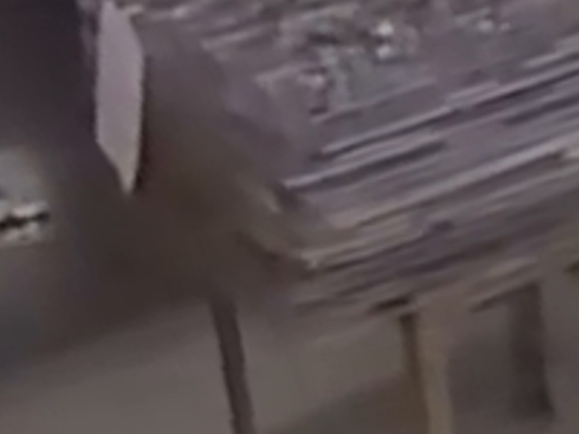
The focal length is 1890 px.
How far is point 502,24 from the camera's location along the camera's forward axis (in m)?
1.548

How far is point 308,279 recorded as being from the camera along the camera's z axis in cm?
151.4

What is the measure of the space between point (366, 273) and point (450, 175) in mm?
104

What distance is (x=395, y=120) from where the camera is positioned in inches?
58.80

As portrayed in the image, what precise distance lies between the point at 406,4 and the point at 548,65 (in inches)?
6.34

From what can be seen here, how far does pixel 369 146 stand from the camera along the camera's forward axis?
1.491 meters

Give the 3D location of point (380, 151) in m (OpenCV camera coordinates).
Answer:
(0.072, -0.051, 1.492)

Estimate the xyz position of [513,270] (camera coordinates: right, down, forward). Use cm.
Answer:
(18.5, 4.5, 155.8)

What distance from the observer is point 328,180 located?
148.1 centimetres

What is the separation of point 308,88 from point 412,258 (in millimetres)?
160

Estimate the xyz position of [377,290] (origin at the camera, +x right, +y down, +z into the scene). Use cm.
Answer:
(7.1, 6.0, 153.2)

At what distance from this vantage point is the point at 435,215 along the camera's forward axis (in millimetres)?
1508

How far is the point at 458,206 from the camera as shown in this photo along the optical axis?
59.48 inches

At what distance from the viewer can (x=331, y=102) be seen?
1498mm

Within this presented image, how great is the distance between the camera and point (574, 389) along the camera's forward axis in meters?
2.128
